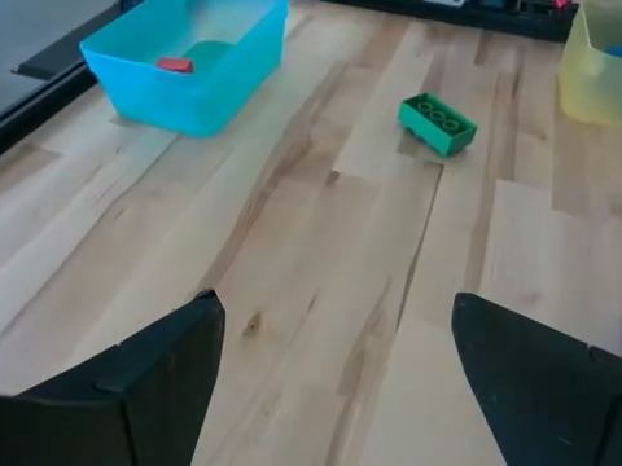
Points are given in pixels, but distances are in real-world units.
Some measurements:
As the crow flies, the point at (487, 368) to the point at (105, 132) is 38 cm.
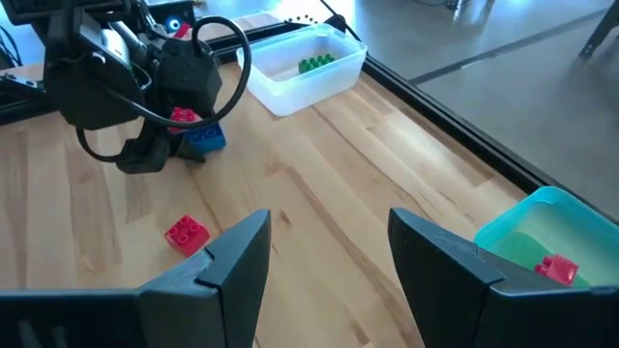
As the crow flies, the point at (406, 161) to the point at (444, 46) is 231 cm.
